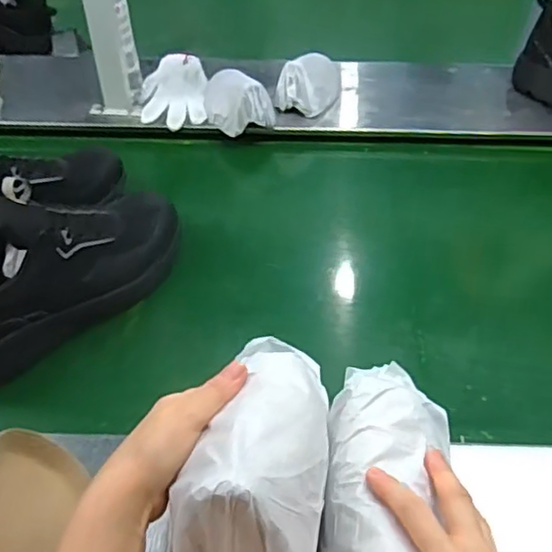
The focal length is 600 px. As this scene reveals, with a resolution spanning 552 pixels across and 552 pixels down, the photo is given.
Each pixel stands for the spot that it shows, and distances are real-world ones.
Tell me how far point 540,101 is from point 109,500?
946 millimetres

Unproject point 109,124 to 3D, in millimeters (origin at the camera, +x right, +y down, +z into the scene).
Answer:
(-266, -242, 989)

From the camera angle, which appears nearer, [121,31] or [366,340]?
[366,340]

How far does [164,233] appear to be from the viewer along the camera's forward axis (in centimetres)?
74.1

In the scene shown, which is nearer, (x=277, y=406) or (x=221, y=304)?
(x=277, y=406)

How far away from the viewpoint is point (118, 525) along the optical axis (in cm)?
36.5

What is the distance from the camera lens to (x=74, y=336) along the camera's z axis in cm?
66.6

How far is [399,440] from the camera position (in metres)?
0.41

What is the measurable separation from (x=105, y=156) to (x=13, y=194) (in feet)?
0.77

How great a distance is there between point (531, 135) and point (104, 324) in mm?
683

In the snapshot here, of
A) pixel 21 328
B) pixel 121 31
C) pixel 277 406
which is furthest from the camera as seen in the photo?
pixel 121 31

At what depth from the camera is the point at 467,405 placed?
23.60 inches

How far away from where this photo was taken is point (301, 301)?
723 millimetres

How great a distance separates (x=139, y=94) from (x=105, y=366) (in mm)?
516

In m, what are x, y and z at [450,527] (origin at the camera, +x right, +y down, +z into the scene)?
(0.106, 0.153, 0.357)

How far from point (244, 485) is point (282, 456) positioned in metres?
0.04

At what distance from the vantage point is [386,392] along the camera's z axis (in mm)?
442

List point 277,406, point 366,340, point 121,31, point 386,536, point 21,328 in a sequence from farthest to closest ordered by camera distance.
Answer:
point 121,31, point 366,340, point 21,328, point 277,406, point 386,536

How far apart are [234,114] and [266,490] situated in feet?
2.29

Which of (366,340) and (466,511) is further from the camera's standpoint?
(366,340)

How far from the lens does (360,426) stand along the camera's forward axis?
42.3 centimetres

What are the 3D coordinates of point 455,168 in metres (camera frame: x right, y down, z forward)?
(0.278, -0.165, 0.941)

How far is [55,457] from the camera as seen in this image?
514 mm
